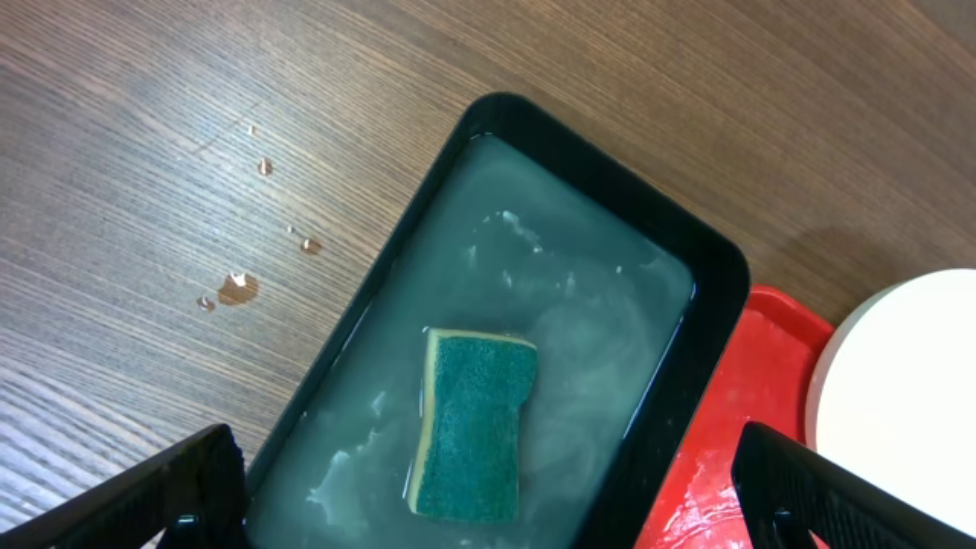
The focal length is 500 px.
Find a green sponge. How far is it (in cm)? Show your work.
Position in the image: (479, 368)
Edges: (423, 420), (518, 433)
Apparent size = sqrt((518 - 423)**2 + (433 - 420)**2) = 96 px
True size ~ 4.9 cm
Distance = focal length * true size / apparent size = 500 * 4.9 / 96 = 25.5 cm
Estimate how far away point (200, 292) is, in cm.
24.9
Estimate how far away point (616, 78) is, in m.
0.314
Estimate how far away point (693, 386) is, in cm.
27.4
